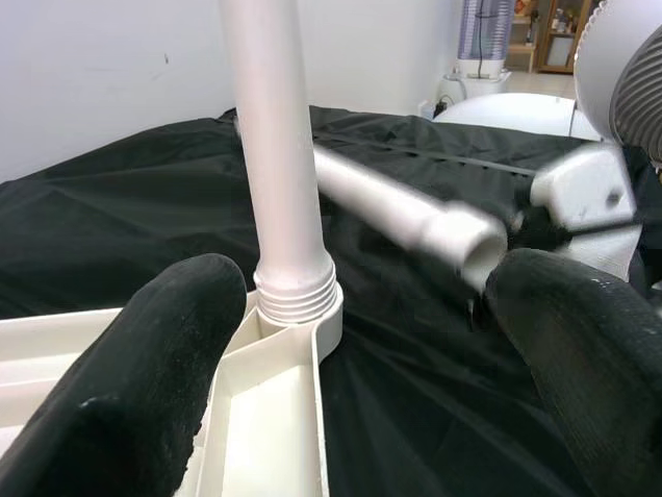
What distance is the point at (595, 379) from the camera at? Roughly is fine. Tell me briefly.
Close to 7 centimetres.
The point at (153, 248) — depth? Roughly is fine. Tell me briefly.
That's 38 centimetres.
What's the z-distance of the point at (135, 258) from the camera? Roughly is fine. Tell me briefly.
Approximately 36 centimetres.
